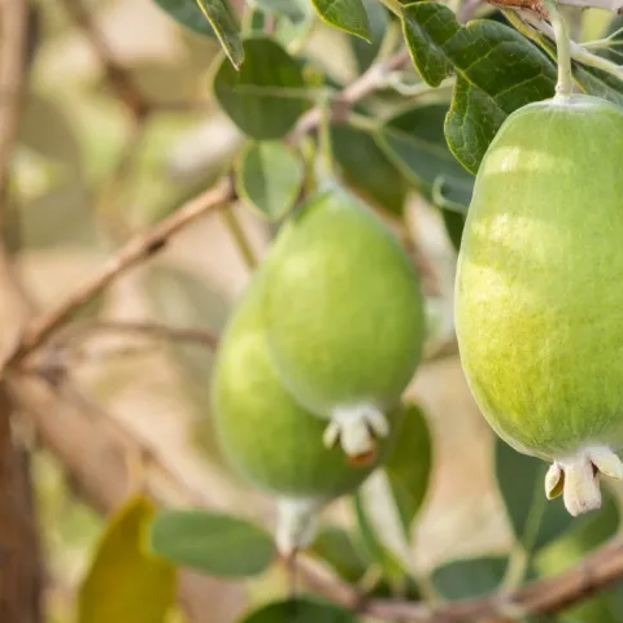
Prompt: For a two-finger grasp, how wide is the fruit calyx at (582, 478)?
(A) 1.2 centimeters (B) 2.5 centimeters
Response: (A) 1.2 centimeters

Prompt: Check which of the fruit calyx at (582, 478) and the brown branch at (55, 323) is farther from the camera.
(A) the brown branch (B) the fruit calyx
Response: (A) the brown branch

